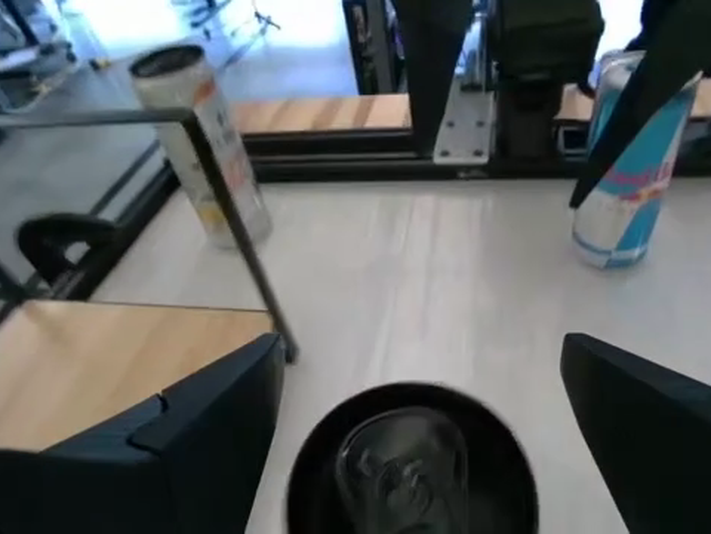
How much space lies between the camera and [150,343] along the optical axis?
0.292m

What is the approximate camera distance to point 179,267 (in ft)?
1.349

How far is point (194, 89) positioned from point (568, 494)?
0.333m

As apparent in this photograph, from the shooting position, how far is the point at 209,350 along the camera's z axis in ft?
0.920

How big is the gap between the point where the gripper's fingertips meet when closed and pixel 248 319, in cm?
20.1

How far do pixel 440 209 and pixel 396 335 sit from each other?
132 millimetres

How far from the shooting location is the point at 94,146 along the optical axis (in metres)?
2.395

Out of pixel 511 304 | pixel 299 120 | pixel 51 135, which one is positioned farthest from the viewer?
pixel 51 135

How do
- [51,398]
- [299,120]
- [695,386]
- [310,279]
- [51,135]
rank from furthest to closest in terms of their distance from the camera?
[51,135] > [299,120] > [310,279] > [51,398] > [695,386]

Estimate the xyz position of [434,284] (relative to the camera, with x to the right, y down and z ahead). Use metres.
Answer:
(0.057, 0.012, 0.343)

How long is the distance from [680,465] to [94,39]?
4.170 meters

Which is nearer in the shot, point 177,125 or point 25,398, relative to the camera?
point 25,398

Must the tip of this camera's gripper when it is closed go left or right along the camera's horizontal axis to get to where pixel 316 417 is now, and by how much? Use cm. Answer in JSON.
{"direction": "left", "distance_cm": 3.9}

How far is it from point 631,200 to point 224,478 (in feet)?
0.959

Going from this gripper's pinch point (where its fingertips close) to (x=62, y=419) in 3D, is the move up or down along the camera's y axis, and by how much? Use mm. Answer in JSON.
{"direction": "down", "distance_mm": 62}

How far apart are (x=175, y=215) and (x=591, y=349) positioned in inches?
17.29

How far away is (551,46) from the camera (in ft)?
1.101

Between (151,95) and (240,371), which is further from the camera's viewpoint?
(151,95)

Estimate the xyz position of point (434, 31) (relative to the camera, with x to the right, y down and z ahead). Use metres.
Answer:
(0.029, -0.084, 0.171)

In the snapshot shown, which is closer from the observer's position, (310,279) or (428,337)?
(428,337)

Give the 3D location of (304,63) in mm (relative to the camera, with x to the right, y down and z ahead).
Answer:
(-268, -1074, 2552)

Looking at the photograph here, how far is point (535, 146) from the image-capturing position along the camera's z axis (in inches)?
15.89

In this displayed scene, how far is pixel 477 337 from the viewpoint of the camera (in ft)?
0.998

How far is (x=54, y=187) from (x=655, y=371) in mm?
2550

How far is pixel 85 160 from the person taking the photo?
90.54 inches

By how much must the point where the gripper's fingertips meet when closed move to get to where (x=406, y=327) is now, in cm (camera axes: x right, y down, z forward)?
(1.9, 2.0, 21.4)

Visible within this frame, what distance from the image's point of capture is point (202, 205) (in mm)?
396
